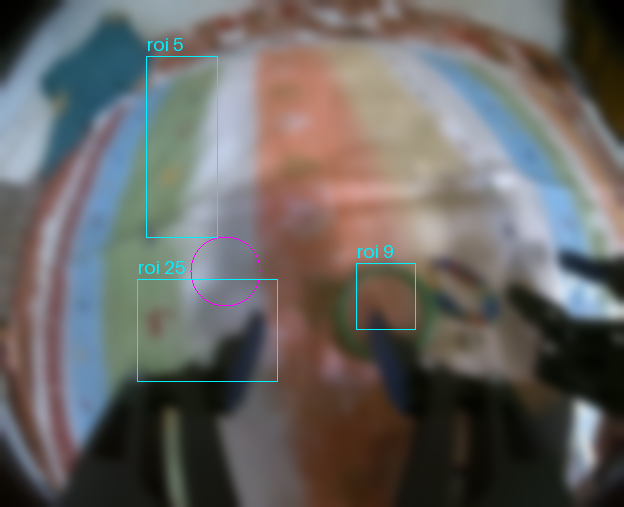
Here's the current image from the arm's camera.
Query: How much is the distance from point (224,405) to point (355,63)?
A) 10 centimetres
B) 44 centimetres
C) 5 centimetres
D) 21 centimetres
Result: B
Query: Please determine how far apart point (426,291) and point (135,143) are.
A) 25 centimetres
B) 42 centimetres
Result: B
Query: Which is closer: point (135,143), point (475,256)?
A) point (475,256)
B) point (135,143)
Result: A
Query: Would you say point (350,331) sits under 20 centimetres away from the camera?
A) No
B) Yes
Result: B
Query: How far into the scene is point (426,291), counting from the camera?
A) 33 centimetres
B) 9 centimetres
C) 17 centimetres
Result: C
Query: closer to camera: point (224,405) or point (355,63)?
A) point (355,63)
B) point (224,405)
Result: B
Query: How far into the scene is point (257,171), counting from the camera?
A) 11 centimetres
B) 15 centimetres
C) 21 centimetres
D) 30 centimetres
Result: C
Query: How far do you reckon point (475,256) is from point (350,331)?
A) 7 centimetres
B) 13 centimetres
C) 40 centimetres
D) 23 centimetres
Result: B
